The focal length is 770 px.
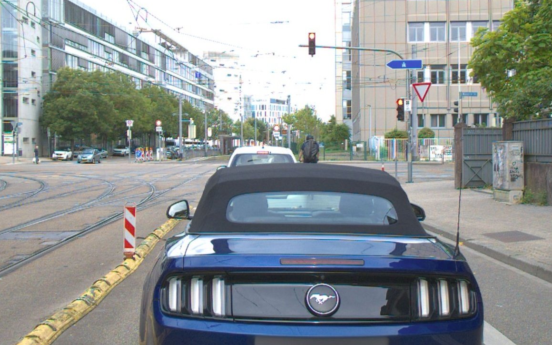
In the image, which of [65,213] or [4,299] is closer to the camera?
[4,299]

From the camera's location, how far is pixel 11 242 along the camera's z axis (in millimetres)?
12416

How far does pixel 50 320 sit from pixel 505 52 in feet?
78.0

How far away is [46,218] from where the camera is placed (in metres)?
16.5

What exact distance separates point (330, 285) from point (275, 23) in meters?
24.3

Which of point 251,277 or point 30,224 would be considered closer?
point 251,277

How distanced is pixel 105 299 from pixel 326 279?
4.50 meters

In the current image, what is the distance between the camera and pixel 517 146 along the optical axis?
1790 centimetres

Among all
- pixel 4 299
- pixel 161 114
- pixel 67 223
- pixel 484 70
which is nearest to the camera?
pixel 4 299

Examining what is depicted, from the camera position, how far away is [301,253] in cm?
367

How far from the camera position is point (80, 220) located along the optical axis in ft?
52.0

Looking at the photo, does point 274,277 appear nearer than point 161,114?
Yes

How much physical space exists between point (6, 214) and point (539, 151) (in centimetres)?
1218

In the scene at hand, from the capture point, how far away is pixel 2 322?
22.2 feet

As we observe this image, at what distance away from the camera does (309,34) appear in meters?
29.3

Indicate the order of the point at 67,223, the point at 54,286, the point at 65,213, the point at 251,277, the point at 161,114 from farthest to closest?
the point at 161,114 → the point at 65,213 → the point at 67,223 → the point at 54,286 → the point at 251,277

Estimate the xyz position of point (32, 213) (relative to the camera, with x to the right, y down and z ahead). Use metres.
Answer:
(-5.51, 0.89, 17.55)

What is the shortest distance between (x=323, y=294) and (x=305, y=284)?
103mm

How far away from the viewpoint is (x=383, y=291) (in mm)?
3620

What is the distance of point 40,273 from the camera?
30.6 ft

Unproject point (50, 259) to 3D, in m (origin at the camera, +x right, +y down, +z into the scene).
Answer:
(-3.02, 1.11, 10.37)

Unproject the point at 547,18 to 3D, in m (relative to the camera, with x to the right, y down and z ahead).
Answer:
(9.72, -5.24, 27.23)

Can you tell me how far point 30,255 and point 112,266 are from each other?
1613mm
